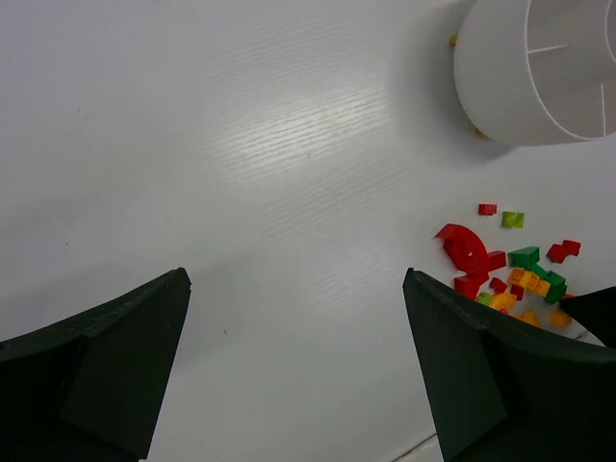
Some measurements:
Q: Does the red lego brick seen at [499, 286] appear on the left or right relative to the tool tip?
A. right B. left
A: A
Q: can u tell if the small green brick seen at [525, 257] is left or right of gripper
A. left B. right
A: B
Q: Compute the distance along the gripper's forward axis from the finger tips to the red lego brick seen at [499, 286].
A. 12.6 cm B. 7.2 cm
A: A
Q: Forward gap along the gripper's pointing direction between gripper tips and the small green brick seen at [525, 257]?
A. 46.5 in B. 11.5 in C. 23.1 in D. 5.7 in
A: D
